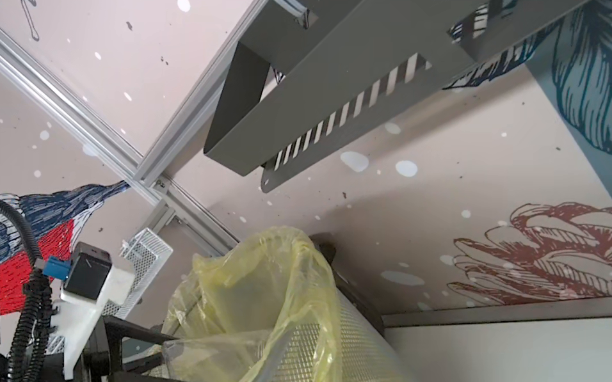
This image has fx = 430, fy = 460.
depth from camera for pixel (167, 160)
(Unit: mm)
625
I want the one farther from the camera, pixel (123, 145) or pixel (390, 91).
pixel (123, 145)
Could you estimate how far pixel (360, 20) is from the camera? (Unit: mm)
209
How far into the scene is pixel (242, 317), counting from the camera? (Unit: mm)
469
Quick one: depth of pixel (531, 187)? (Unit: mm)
450
